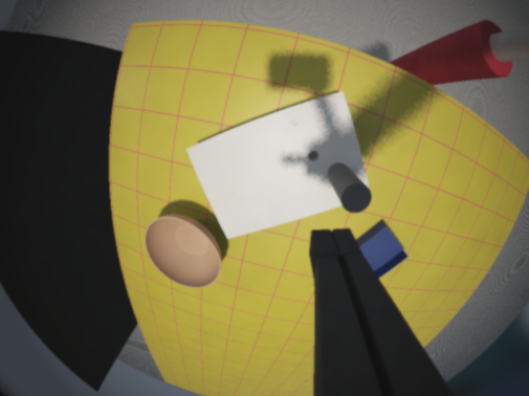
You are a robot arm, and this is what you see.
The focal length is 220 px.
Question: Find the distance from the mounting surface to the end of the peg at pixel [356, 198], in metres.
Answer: 0.068 m

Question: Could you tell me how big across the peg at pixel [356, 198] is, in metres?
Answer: 0.023 m

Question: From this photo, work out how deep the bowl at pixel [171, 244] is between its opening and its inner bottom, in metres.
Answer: 0.039 m

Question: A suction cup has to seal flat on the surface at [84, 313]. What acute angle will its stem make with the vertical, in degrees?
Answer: 90 degrees

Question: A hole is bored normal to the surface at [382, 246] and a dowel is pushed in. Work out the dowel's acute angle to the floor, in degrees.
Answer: 90 degrees

